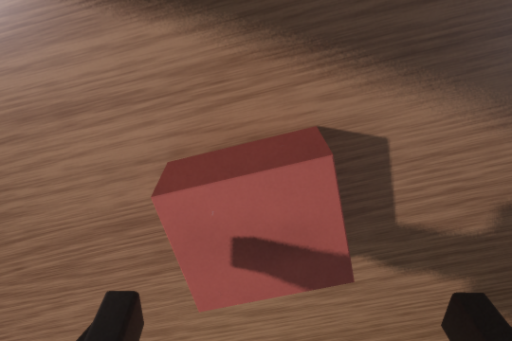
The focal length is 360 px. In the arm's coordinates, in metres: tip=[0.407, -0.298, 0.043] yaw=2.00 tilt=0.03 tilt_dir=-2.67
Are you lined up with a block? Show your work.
Block: pixel (256, 220)
Spot straight below the gripper: (282, 236)
Offset right in the image ≈ -0.010 m
Offset up in the image ≈ 0.007 m
Image right, in the arm's axes = (cos(yaw), sin(yaw)) = (cos(2.00), sin(2.00)) = (-0.416, 0.909)
Image up, in the arm's axes = (-sin(yaw), cos(yaw)) = (-0.909, -0.416)
Move = offset right × image right + offset up × image up = -0.010 × (-0.416, 0.909) + 0.007 × (-0.909, -0.416) = (-0.002, -0.012) m
Goal = tip + move = (0.407, -0.298) + (-0.002, -0.012) = (0.405, -0.310) m
Distance to move = √((-0.002)² + (-0.012)²) = 0.012 m
Lined up (within 0.02 m)? 0.012 < 0.02, so yes
